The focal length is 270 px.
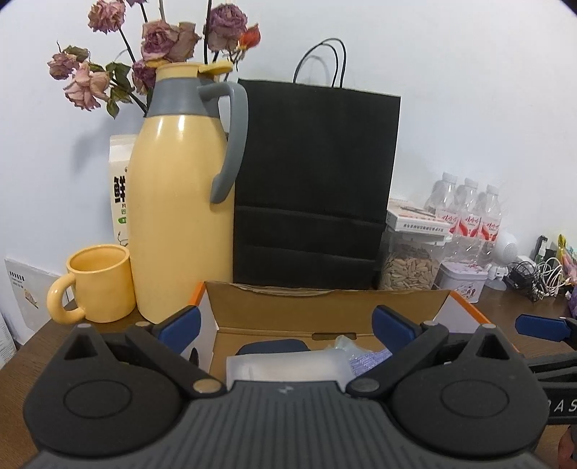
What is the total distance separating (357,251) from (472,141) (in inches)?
14.80

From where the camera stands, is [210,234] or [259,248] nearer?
[210,234]

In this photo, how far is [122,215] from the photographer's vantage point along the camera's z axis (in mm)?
348

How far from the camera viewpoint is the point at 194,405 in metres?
0.050

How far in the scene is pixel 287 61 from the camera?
0.428 metres

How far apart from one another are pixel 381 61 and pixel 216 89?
0.373m

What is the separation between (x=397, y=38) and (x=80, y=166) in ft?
2.525

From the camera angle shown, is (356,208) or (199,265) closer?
(199,265)

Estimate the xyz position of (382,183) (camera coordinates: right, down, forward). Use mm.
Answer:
(143, -87, 381)

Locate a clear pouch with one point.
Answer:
(288, 366)

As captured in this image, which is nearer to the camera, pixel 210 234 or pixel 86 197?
pixel 210 234

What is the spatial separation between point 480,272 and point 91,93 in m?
0.702

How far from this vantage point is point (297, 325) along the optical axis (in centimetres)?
31.6

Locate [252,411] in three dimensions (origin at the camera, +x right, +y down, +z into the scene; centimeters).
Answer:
(-0.8, 3.7, 5.0)

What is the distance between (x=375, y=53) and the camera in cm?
41.3

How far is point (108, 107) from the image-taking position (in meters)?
0.298

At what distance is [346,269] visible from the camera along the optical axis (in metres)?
0.429

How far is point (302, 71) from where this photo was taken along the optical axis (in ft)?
1.425
